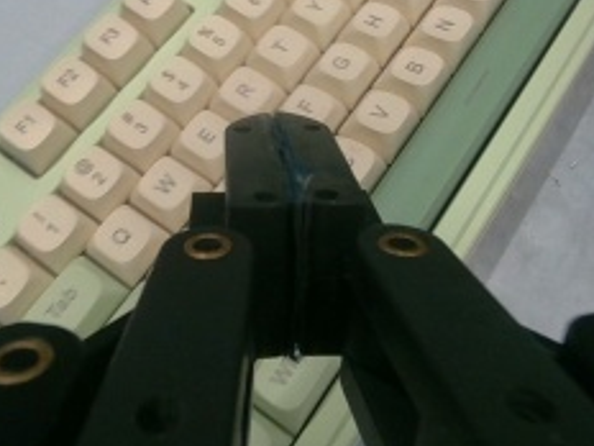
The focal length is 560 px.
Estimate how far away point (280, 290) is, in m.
0.087
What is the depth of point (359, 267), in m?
0.078
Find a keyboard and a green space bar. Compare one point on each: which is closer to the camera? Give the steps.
Keyboard: at (395, 11), depth ≈ 17.3 cm
Green space bar: at (421, 178), depth ≈ 15.0 cm
Compare the depths: 15.0 < 17.3
Answer: green space bar
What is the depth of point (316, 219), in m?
0.084
